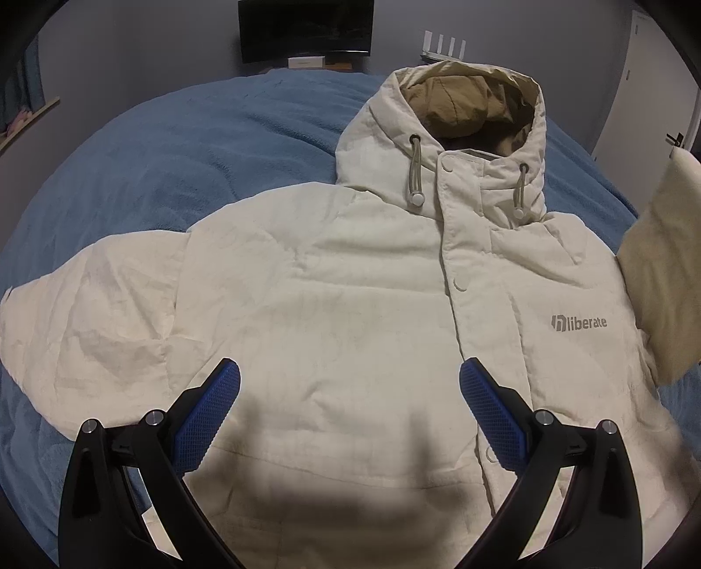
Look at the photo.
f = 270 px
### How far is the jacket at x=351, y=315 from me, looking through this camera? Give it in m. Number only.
0.187

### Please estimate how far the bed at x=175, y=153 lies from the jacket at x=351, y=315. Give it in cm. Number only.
38.6

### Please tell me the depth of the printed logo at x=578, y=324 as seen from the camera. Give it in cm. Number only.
19.1

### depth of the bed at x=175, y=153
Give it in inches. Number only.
12.7

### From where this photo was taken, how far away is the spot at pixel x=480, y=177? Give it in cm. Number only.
23.7

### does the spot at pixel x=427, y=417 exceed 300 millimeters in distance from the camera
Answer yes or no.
no

